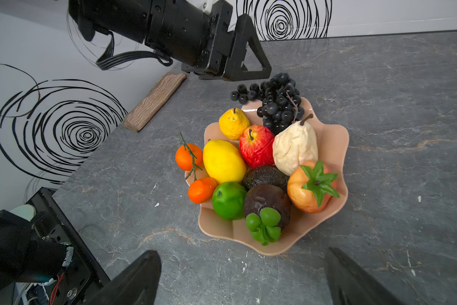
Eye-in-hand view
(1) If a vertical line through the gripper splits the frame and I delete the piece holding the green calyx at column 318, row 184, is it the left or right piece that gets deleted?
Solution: right
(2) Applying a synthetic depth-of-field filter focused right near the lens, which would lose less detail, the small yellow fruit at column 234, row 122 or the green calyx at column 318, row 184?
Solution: the green calyx
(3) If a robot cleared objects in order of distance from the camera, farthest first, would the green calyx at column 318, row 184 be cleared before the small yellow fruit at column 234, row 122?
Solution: no
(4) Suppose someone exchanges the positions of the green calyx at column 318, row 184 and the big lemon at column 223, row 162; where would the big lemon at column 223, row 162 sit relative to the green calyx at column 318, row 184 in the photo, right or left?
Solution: right
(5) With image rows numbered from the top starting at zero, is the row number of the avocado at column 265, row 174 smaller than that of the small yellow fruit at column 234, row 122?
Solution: no
